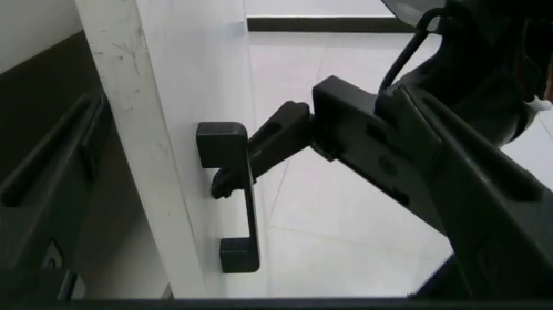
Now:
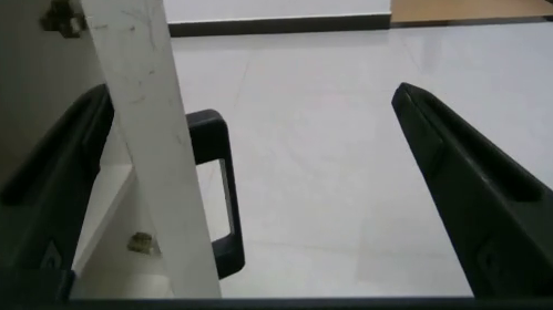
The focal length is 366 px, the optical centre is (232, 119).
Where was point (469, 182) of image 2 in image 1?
on the gripper
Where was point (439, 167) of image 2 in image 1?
on the gripper
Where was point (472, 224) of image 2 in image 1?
on the gripper
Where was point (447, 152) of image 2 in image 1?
on the gripper
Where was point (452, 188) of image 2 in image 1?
on the gripper
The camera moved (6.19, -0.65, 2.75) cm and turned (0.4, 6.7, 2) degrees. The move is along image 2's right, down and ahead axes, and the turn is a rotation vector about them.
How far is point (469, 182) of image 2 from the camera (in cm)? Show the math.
Match in image 1: it moves with the camera, so can't triangulate
Depth by eye: about 8.0 cm
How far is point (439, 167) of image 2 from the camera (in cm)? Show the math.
Match in image 1: it moves with the camera, so can't triangulate
Depth by eye: about 8.9 cm
